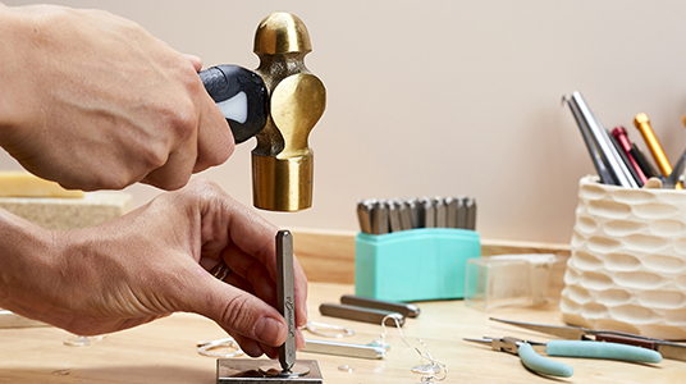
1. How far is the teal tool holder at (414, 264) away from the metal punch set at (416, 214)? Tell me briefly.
About 1.2 inches apart.
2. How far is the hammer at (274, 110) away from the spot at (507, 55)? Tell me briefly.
About 10.7 inches apart.
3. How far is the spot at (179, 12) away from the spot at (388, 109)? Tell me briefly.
About 6.3 inches apart.
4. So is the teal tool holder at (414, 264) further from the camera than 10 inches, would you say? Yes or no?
yes
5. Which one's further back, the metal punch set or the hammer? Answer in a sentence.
The metal punch set is deeper.
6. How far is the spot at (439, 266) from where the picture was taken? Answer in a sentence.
I'd say 24.4 inches.
